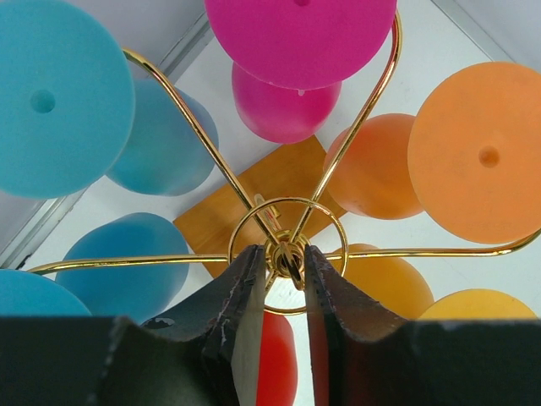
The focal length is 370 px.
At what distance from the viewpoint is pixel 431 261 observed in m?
0.518

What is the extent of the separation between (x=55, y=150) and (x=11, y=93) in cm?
2.7

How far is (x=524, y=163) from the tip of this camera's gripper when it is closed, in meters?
0.108

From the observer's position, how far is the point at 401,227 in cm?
51.3

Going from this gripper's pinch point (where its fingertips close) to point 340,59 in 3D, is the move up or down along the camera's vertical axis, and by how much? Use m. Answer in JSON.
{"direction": "up", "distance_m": 0.077}

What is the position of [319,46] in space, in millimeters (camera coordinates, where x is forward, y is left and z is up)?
(144, -19, 62)

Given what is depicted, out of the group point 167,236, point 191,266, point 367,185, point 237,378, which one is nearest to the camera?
point 237,378

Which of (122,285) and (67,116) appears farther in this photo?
(122,285)

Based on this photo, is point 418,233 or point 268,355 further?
point 418,233

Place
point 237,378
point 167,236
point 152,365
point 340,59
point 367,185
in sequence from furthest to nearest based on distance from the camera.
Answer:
1. point 167,236
2. point 367,185
3. point 340,59
4. point 237,378
5. point 152,365

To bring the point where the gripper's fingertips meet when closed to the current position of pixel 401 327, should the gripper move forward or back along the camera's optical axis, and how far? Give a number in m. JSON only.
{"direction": "back", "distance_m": 0.116}

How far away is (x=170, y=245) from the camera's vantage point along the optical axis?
0.290m

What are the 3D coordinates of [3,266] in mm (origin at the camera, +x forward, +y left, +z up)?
(489, 347, -83)

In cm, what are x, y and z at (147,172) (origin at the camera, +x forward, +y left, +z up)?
(23.4, 7.7, 1.9)

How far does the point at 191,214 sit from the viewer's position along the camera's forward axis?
0.479m

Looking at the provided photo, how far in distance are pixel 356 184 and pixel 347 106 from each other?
0.935ft

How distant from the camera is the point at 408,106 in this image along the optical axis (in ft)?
1.668

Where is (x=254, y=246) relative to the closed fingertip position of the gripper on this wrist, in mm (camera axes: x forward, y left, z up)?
(-12, 12, 4)

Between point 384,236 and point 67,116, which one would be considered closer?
point 67,116

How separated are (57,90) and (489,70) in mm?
175

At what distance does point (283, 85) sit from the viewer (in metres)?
0.145

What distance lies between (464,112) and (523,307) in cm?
9.1

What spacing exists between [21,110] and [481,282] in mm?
577

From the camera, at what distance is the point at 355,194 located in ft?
0.833

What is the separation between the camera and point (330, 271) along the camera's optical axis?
0.356 ft

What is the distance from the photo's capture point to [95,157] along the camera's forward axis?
0.483ft

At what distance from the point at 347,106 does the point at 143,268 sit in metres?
0.363
